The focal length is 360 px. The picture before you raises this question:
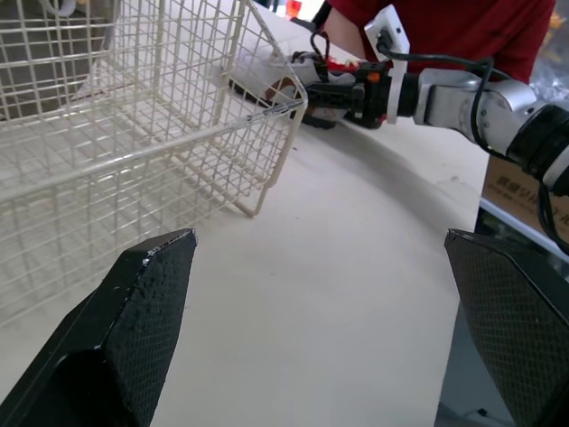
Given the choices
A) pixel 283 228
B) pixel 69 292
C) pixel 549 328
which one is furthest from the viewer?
pixel 283 228

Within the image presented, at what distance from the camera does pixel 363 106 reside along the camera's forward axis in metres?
0.380

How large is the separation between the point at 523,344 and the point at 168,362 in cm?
7.3

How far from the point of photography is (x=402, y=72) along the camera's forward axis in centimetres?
36.4

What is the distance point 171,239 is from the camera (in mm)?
87

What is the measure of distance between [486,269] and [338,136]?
345 mm

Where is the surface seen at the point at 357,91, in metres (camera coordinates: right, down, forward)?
(0.075, -0.125, 0.366)

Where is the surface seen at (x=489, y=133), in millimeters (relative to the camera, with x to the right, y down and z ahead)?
(198, -78, 340)

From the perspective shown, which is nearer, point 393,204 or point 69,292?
point 69,292

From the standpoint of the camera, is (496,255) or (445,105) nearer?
(496,255)

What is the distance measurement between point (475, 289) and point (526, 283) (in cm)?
2.0

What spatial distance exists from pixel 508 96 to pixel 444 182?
0.128m

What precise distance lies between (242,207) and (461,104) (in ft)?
0.815

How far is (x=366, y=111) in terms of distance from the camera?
0.388 metres

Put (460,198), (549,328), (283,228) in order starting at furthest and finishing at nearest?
1. (460,198)
2. (283,228)
3. (549,328)

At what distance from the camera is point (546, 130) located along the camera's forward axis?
302 millimetres

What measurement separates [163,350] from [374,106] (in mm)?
361

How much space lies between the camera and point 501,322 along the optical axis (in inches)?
2.89

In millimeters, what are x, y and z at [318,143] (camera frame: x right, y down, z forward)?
(37, -74, 383)

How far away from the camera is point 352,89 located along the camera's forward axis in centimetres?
36.6

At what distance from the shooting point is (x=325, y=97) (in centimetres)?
38.1

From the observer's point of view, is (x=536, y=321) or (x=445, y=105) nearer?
(x=536, y=321)

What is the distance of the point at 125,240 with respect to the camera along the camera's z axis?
0.680ft
